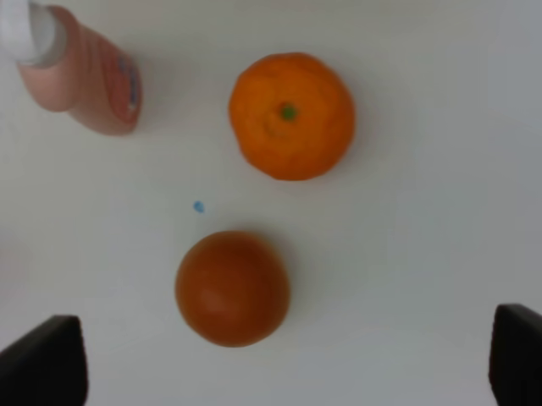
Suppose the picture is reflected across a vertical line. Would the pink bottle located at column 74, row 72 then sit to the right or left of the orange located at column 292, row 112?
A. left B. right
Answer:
B
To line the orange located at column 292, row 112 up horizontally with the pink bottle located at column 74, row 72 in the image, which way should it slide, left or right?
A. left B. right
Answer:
A
